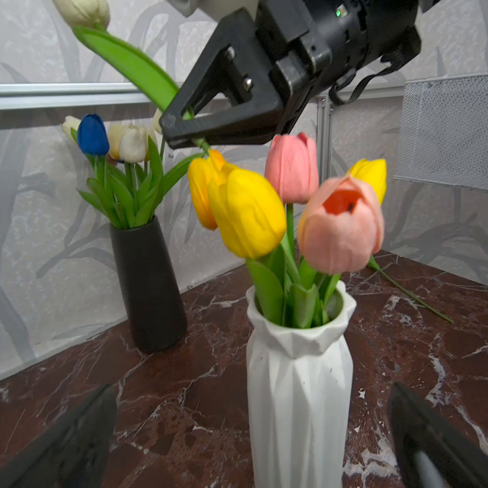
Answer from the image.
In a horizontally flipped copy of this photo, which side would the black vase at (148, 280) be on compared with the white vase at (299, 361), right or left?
Right.
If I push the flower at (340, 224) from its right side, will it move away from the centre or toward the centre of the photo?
Toward the centre.
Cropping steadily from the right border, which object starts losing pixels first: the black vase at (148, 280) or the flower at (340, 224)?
The flower.
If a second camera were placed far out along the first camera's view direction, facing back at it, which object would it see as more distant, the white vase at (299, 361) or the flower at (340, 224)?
The flower.
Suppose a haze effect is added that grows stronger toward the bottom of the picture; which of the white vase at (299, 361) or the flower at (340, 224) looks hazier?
The white vase.
